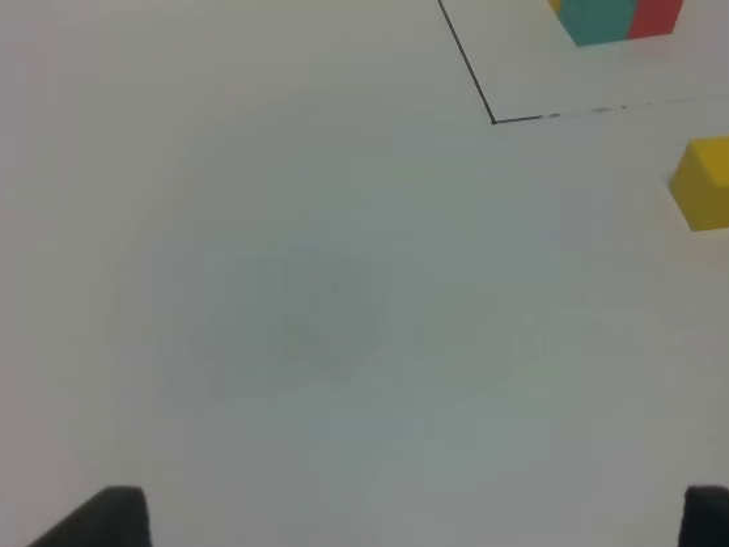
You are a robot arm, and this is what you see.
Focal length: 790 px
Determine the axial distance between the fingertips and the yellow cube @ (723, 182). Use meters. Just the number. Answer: 0.350
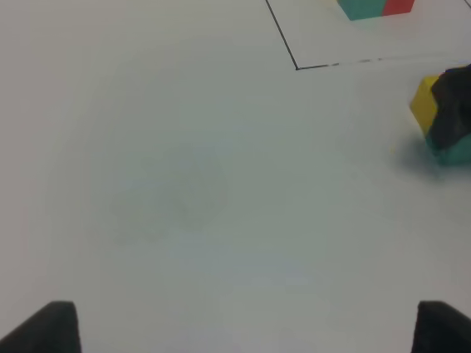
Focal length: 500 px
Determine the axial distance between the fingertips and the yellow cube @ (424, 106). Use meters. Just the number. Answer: 0.370
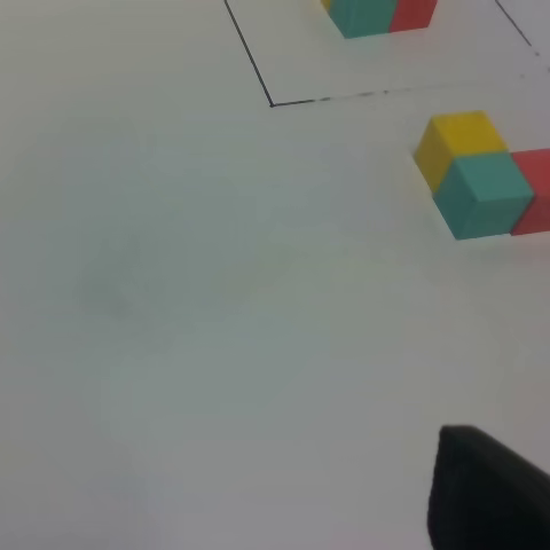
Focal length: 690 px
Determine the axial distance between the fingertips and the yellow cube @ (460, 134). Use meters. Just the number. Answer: 0.368
